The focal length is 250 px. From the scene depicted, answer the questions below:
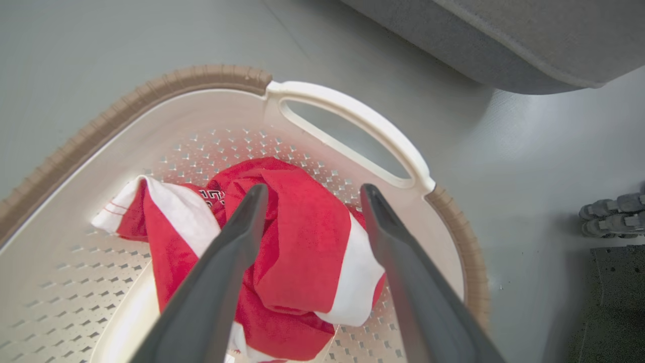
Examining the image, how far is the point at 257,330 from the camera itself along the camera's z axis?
0.499ft

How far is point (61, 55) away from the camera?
277 millimetres

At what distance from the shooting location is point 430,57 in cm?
37.6

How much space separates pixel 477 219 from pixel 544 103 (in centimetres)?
24.7

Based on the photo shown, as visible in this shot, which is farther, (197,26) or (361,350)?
(197,26)

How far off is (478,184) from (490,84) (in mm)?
135

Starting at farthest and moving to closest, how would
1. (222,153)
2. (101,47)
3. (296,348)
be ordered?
(101,47) → (222,153) → (296,348)

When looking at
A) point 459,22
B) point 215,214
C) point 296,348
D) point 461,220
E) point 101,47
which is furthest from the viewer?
point 101,47

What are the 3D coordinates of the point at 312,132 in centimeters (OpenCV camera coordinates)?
(-0.7, -2.9, 17.2)

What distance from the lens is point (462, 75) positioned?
37.6cm

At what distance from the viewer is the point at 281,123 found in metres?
0.177

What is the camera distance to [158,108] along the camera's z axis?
15.2 centimetres

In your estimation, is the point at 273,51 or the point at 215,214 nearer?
the point at 215,214

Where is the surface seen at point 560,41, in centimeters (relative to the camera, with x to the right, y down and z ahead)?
(22.4, -12.5, 21.9)

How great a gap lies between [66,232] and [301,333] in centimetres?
16.3

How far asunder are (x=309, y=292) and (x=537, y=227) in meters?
0.359

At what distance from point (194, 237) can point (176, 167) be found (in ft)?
0.212

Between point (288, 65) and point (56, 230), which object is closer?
point (56, 230)

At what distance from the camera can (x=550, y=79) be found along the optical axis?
10.24 inches

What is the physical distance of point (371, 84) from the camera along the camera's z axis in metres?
0.349

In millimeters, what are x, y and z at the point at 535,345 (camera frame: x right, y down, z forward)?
(267, 215, 291)

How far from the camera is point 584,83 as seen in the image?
251mm

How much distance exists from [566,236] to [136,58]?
627mm
